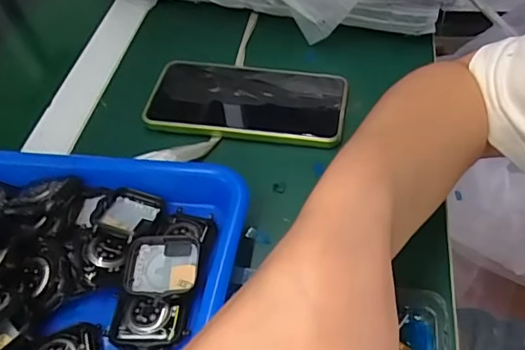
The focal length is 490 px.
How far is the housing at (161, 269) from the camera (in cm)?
29.1
